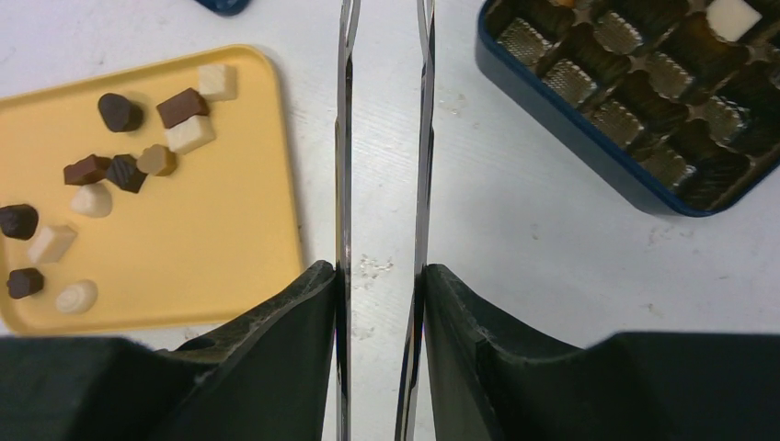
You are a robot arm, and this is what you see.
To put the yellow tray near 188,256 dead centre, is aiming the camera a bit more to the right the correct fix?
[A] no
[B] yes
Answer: A
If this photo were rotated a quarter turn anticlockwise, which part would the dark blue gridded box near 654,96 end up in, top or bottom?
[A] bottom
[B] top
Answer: B
